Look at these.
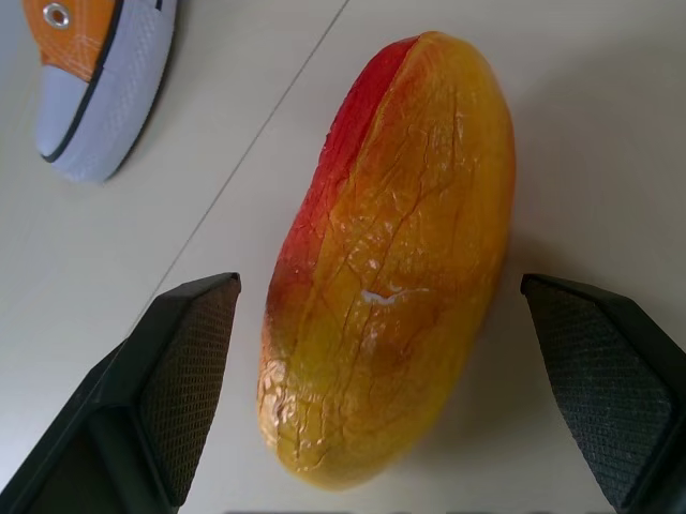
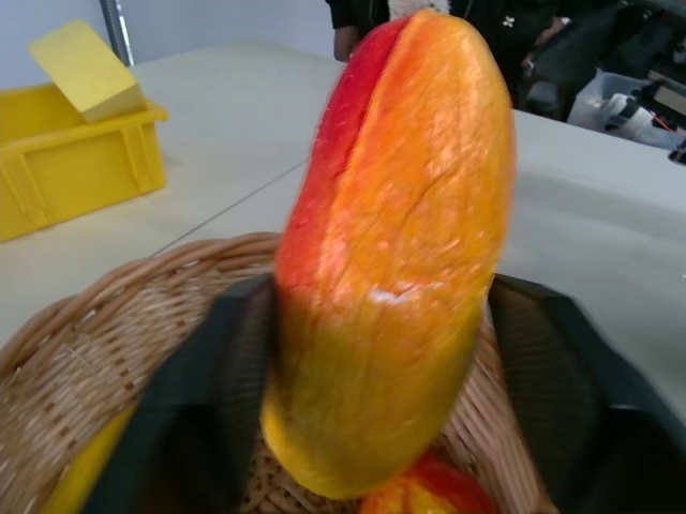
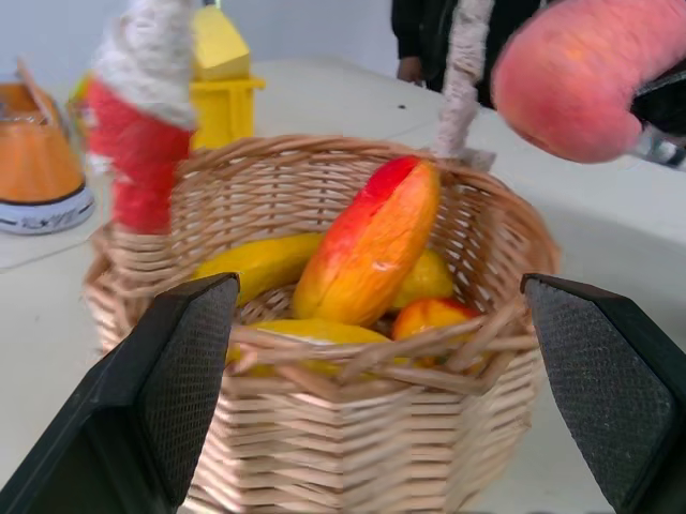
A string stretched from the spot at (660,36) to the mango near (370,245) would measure 132 mm.
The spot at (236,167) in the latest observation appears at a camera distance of 258 mm.
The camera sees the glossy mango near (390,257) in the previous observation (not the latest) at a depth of 79 mm.
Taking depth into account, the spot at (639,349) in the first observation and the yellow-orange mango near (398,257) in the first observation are 41 mm apart.
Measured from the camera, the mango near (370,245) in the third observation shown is 204 mm away.
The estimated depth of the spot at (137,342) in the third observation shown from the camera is 66 mm.
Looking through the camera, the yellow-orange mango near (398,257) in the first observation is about 80 mm away.
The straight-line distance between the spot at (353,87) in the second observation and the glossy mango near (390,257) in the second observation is 37 mm.
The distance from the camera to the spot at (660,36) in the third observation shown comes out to 140 mm.
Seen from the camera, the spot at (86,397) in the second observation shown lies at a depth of 185 mm.
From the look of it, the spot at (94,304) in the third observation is 143 mm from the camera.
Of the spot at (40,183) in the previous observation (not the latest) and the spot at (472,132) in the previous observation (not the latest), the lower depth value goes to the spot at (472,132) in the previous observation (not the latest).
